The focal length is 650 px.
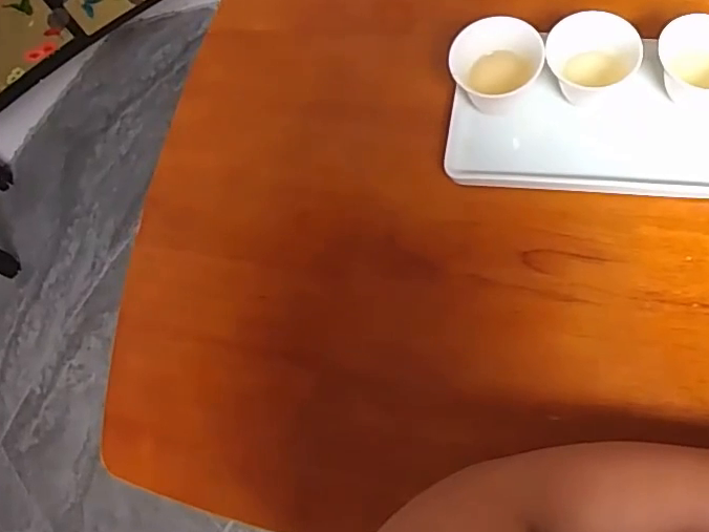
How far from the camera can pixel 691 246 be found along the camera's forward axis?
380mm

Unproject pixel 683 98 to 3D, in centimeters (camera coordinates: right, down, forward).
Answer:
(21.8, -11.4, 38.3)

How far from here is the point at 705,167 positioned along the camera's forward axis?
1.237 ft

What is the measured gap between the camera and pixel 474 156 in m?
0.426

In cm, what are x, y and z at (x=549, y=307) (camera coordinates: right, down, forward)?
(12.4, 2.7, 40.0)

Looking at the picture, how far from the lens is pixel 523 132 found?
418 millimetres

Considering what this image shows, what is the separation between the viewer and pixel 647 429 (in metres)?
0.363

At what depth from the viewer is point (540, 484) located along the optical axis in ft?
0.978

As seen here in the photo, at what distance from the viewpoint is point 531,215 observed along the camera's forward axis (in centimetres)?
42.0

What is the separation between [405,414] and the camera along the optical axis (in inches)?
16.24

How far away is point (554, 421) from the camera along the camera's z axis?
38.3 cm
